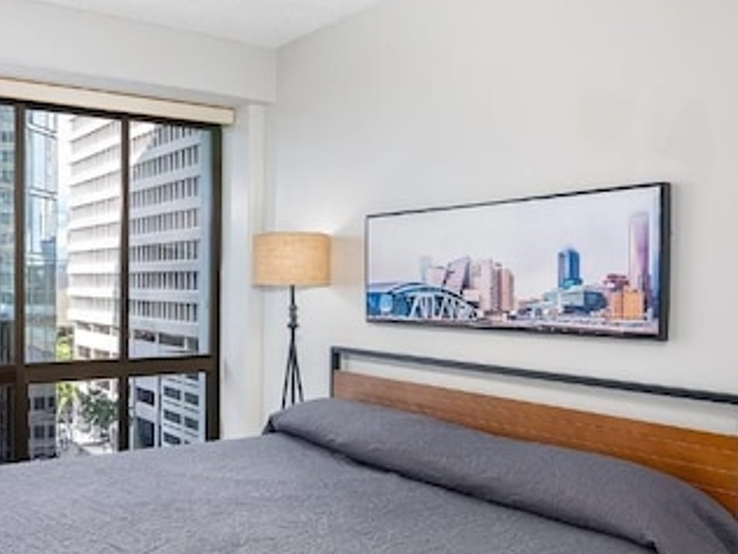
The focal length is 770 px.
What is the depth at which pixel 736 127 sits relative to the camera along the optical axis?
2.48 metres

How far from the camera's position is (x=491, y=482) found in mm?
2455

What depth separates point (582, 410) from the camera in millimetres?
2801

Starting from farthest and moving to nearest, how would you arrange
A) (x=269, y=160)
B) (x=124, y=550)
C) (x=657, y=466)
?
(x=269, y=160) → (x=657, y=466) → (x=124, y=550)

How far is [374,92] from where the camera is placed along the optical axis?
367 centimetres

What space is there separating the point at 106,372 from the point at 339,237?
150 centimetres

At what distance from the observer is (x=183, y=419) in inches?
176

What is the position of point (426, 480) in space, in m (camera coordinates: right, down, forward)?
(0.18, 0.69, 2.66)

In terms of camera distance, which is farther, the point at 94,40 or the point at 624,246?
the point at 94,40

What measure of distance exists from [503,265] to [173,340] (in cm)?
218

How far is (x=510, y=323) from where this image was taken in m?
3.00

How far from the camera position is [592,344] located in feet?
9.18

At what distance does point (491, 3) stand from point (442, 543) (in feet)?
6.92

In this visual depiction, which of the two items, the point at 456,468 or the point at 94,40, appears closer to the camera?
the point at 456,468

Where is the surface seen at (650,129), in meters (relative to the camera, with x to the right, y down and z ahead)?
(0.88, -0.47, 2.68)

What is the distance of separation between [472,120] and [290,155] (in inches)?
50.4

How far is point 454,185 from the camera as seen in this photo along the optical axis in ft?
10.8

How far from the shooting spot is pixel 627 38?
2751 millimetres

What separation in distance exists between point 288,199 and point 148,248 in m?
0.87

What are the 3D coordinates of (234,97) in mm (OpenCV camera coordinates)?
(-742, -979, 4173)

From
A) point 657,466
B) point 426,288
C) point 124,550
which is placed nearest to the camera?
point 124,550

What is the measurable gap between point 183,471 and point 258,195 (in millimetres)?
2049

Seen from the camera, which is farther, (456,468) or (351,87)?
(351,87)
